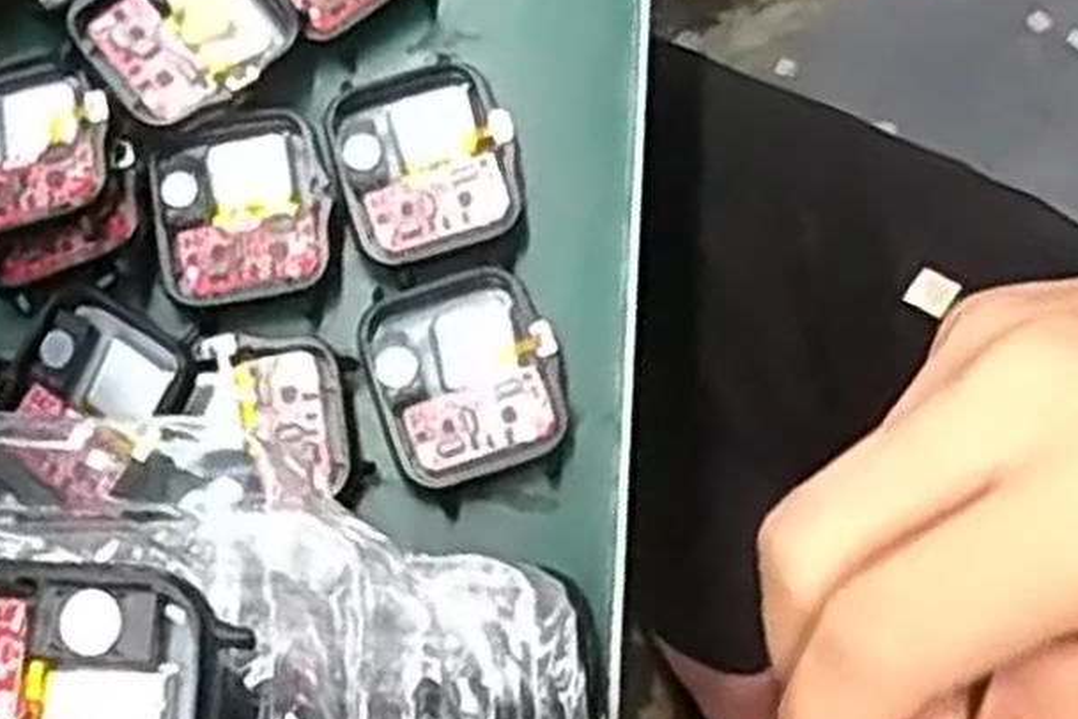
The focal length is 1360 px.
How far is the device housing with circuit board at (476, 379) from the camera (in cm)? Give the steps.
Endpoints: (437, 280), (501, 474)
True size ≈ 4.3 cm
Apparent size = √((501 − 437)² + (474 − 280)²) = 204 px
Distance = focal length × true size ÷ apparent size = 1360 × 4.3 ÷ 204 = 28.7 cm
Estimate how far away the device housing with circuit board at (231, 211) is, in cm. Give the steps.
Endpoints: (241, 116), (241, 304)
True size ≈ 4.1 cm
Apparent size = 304 − 116 = 188 px
Distance = focal length × true size ÷ apparent size = 1360 × 4.1 ÷ 188 = 29.7 cm
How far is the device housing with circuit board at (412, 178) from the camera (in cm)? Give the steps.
Endpoints: (403, 73), (454, 253)
True size ≈ 4.1 cm
Apparent size = √((454 − 403)² + (253 − 73)²) = 187 px
Distance = focal length × true size ÷ apparent size = 1360 × 4.1 ÷ 187 = 29.8 cm
